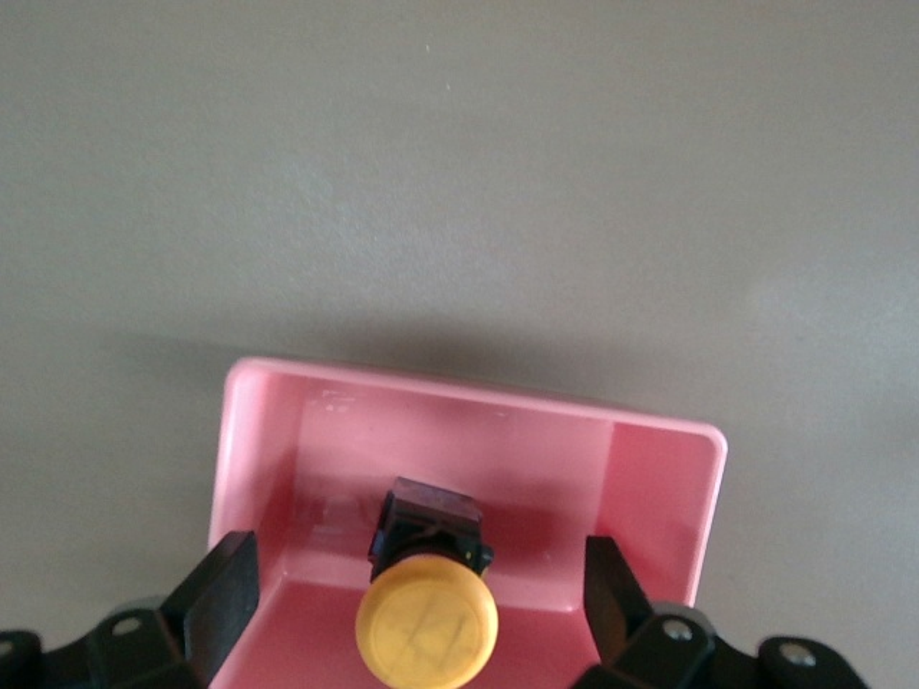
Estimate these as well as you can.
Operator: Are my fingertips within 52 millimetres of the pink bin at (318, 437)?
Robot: no
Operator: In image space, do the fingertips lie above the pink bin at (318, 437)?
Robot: no
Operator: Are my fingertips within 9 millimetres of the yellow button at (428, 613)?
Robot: no
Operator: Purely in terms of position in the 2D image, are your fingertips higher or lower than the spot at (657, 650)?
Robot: higher
